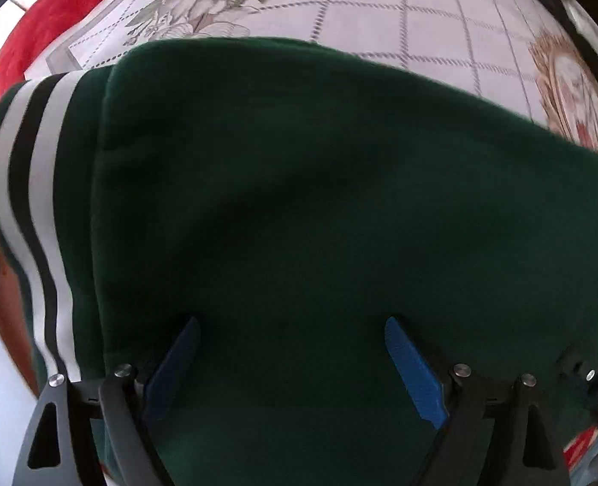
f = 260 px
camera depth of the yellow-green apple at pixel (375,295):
no yellow-green apple in this image
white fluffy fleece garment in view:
0
dark green sweatshirt position in the image:
(310,191)
